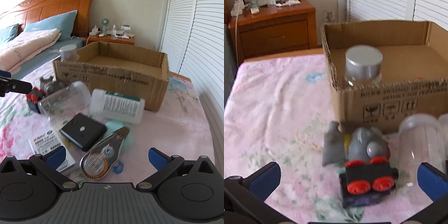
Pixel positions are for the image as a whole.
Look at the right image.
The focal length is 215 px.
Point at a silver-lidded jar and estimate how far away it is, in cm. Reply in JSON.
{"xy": [363, 66], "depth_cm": 21.1}
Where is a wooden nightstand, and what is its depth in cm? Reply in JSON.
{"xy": [274, 33], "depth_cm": 103.3}
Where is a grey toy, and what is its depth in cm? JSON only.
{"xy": [363, 145], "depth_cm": 21.2}
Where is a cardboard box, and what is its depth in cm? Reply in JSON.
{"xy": [423, 99], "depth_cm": 24.9}
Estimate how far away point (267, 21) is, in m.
0.976
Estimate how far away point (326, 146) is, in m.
0.217
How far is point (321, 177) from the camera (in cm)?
22.8
